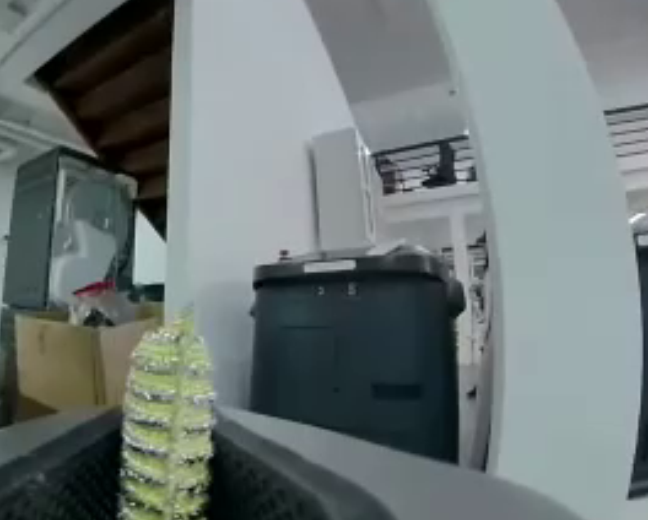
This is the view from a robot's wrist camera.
Query: Of pixel [128, 239] and pixel [298, 57], which has the smaller depth?
Result: Pixel [128, 239].
Query: camera to pixel [276, 322] distance pls
I need it in metres. Roughly is fine.
Result: 1.1 m.
Query: I'm trying to figure out if pixel [256, 18] or pixel [79, 459] is closer to the camera. Which?
Result: Pixel [79, 459].
